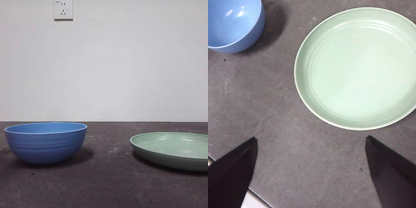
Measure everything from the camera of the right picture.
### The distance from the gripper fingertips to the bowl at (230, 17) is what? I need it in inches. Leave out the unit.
16.2

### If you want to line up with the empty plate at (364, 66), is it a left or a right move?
right

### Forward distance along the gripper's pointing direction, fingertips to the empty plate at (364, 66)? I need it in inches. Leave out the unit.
9.2

